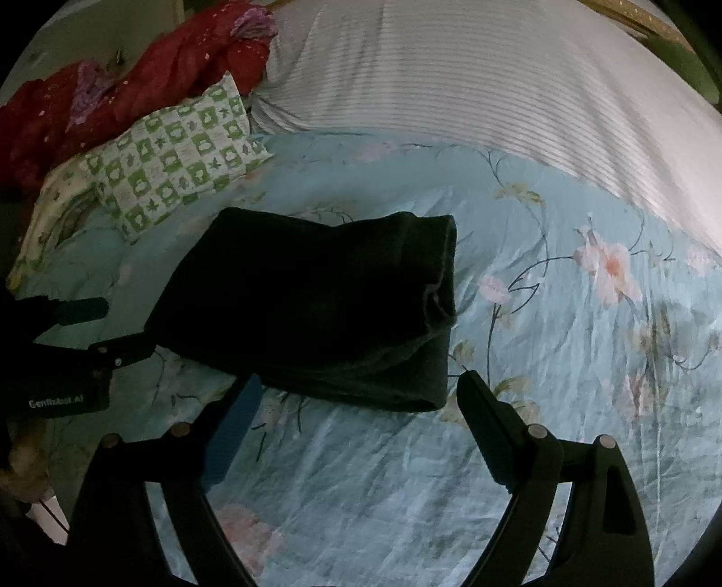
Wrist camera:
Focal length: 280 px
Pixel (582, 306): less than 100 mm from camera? nope
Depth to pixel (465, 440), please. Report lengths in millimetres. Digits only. 141
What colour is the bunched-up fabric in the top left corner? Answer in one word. Red
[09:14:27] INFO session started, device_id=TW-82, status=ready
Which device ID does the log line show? The log line shows device ID TW-82.
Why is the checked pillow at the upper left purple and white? It's green and white, not purple.
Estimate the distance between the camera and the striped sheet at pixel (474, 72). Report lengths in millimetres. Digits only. 258
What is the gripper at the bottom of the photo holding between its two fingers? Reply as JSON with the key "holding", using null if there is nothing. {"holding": null}
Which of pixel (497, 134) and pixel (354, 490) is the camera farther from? pixel (497, 134)
